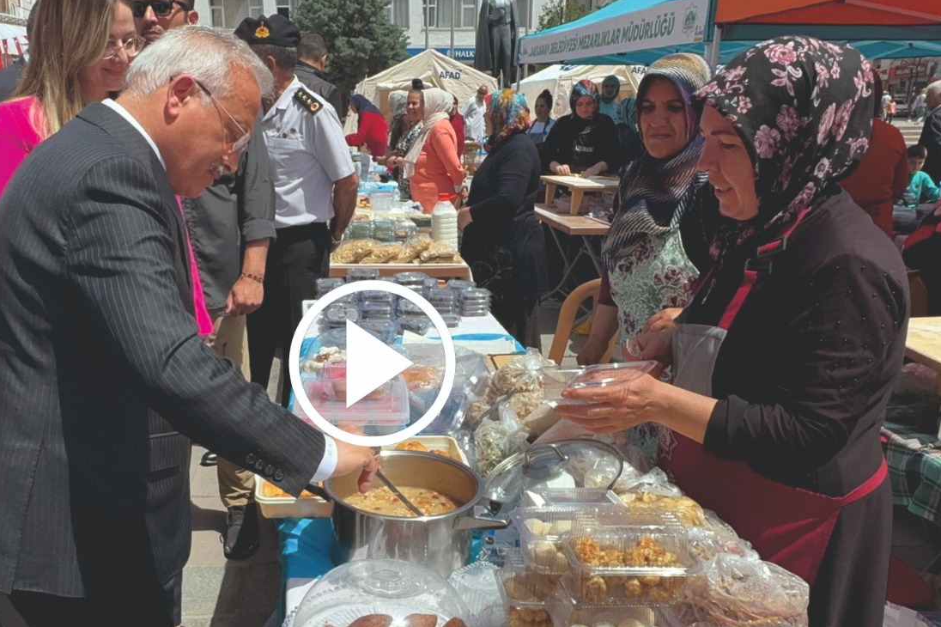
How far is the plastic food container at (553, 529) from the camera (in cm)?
137.2
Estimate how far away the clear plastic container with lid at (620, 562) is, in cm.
125.5
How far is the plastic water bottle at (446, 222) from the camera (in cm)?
473.8
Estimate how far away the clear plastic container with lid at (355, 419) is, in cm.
247.3
